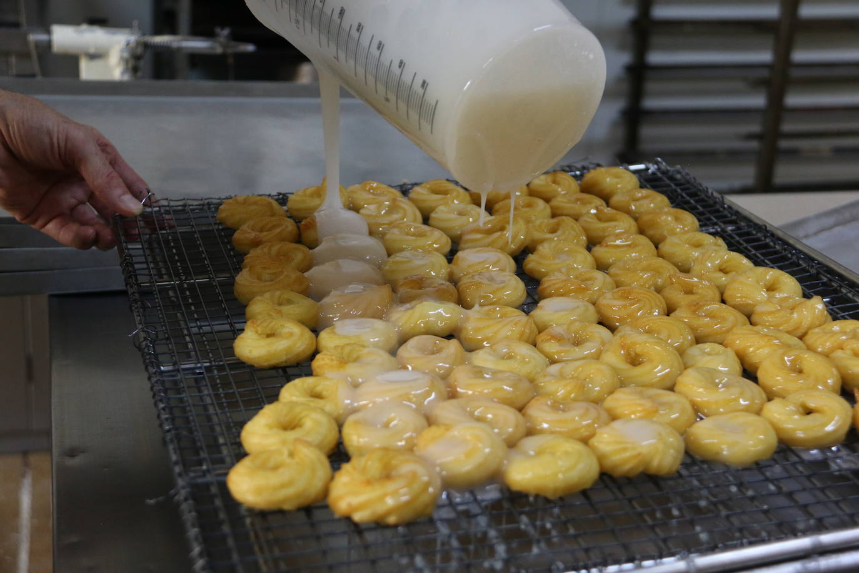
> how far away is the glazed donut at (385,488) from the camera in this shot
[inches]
27.9 in.
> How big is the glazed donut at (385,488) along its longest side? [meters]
0.060 m.
